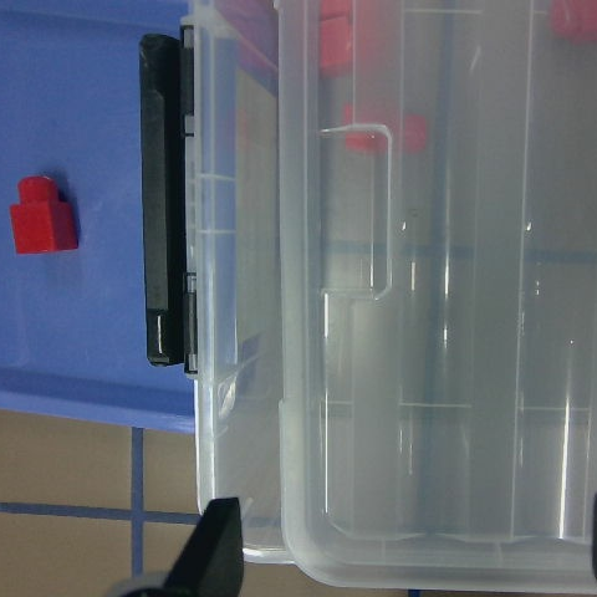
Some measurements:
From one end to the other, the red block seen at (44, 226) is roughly 6 cm.
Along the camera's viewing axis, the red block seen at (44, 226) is 43 cm out.
